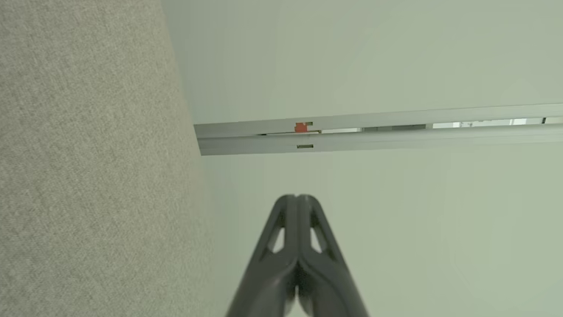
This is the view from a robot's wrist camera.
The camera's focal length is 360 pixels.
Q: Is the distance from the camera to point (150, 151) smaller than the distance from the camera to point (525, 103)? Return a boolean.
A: True
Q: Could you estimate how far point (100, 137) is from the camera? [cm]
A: 24.2 cm
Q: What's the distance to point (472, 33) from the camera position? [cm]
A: 64.5 cm
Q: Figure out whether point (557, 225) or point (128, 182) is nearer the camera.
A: Point (128, 182)
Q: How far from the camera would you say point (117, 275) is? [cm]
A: 24.5 cm
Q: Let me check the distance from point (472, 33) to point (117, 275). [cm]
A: 67.6 cm
